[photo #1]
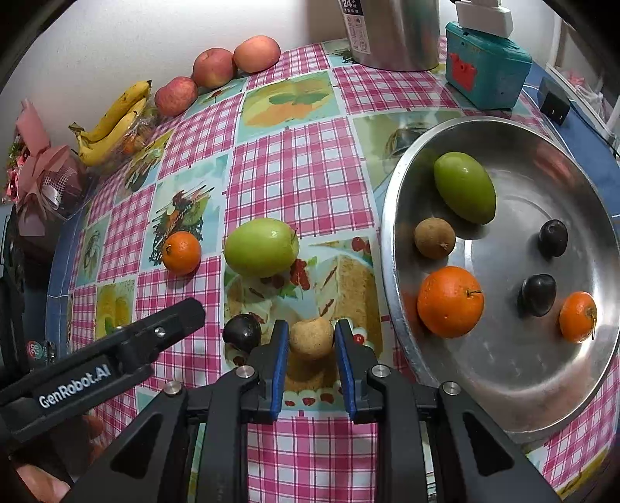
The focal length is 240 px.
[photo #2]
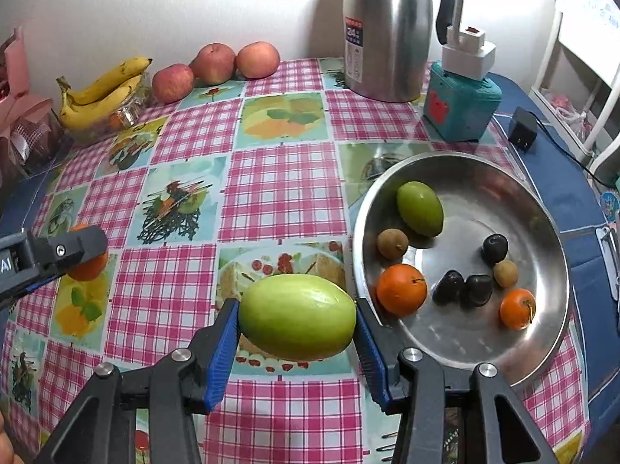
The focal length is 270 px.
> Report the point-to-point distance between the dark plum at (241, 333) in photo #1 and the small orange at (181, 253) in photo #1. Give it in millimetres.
83
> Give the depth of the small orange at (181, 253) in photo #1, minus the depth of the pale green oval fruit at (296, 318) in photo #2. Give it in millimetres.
72
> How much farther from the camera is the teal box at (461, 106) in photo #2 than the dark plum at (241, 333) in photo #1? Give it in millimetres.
86
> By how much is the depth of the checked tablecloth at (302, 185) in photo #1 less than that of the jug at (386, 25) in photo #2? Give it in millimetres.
52
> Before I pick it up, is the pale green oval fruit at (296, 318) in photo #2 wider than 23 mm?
yes
